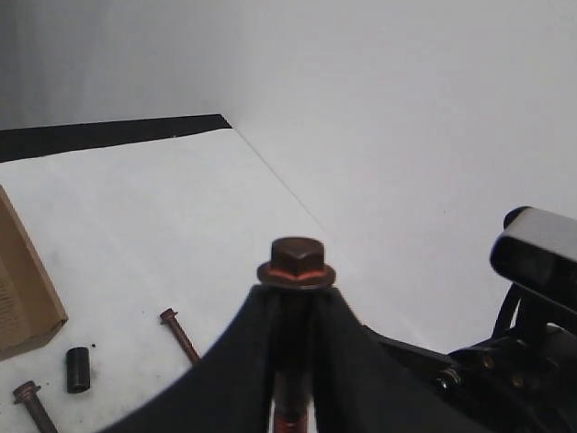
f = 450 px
1. how much further back is the cardboard box located at [18, 290] compared to the spot at [223, 364]
about 12.9 inches
2. How do the black sleeve located at [78, 369] and the bolt located at [296, 263] compare, which is closer to the camera?
the bolt
3. What's the depth to the spot at [90, 286]?
about 18.1 inches
